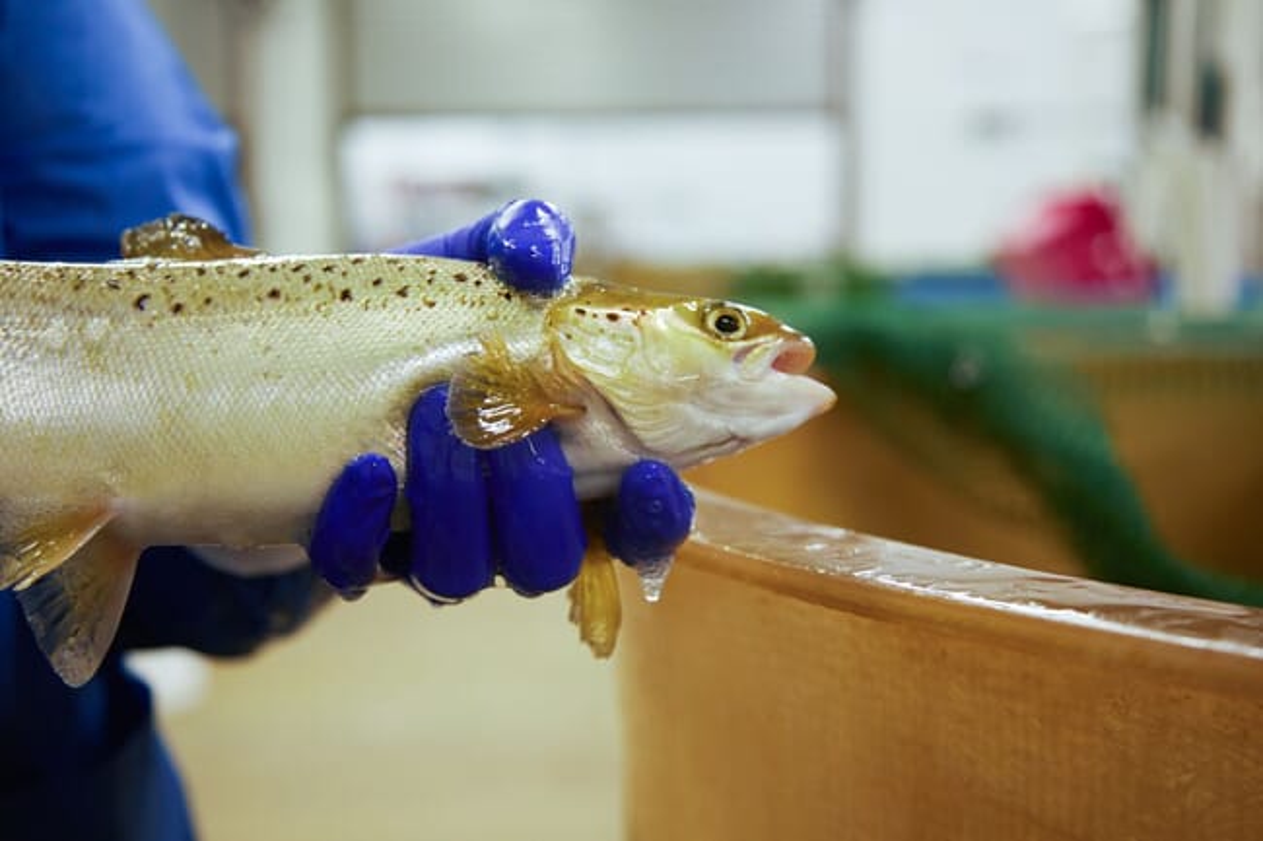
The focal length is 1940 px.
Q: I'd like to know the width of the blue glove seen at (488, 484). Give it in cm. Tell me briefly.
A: The blue glove seen at (488, 484): about 10.7 cm.
